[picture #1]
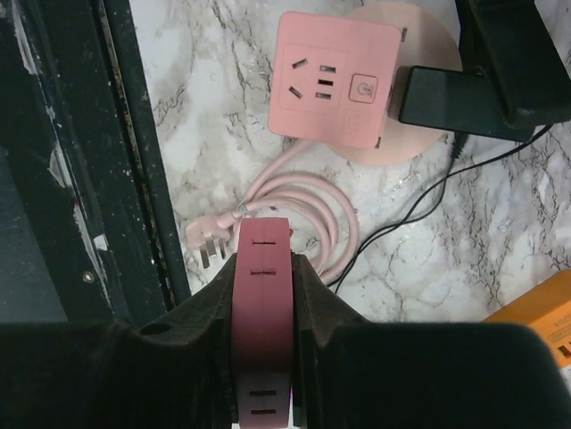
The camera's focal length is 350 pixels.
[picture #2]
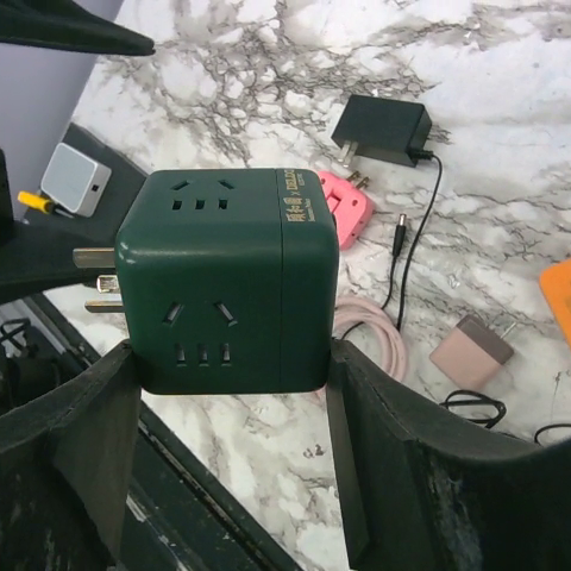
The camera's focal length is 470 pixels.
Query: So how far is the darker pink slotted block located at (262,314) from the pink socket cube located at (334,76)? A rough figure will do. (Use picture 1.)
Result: Approx. 128mm.
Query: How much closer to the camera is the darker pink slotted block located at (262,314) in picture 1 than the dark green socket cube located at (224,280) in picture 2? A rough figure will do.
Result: 25mm.
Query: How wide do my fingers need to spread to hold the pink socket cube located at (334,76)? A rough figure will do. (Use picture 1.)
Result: Approx. 58mm.
